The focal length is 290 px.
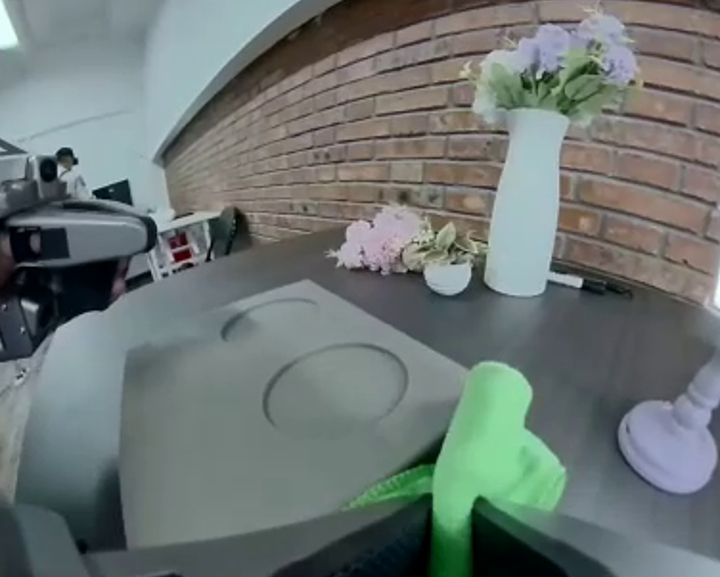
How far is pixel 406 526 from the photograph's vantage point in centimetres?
6.9

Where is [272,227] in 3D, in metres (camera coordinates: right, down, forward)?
(-0.409, -0.289, 1.422)

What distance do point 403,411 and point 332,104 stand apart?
1.01m

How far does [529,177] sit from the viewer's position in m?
0.31

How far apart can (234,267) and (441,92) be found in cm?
57.7

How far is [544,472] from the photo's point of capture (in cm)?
8.1

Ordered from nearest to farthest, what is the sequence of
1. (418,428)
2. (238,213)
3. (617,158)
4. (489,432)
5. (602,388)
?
(489,432), (418,428), (602,388), (617,158), (238,213)

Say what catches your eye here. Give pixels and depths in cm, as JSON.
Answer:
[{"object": "vase", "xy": [525, 200], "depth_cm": 32.0}, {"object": "green cloth", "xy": [485, 439], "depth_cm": 9.0}]

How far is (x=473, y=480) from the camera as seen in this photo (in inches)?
3.21

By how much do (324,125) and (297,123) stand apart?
0.575ft

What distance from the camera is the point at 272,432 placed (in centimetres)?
12.8

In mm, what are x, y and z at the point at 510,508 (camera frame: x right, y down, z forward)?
(45, 70, 66)

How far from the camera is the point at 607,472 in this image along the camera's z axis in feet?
0.35

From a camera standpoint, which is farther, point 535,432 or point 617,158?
point 617,158

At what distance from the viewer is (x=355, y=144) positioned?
2.854ft

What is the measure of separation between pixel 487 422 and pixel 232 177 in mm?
1898

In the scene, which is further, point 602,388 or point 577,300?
point 577,300

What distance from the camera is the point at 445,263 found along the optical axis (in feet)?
1.08
